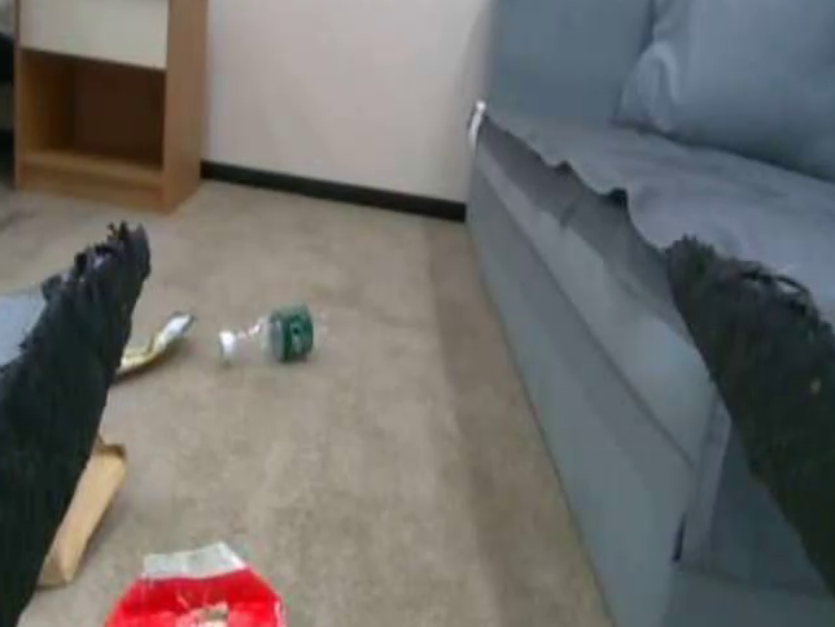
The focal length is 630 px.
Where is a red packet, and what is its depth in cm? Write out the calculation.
Position in the image: (195, 615)
Edge pixels: (106, 618), (279, 598)
Apparent size = sqrt((279 - 106)**2 + (618 - 598)**2) = 174 px
Actual size ~ 14.4 cm
Depth = focal length * actual size / apparent size = 630 * 14.4 / 174 = 52.1 cm
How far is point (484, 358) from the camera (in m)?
1.158
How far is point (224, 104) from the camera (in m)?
1.959
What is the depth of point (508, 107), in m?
1.783
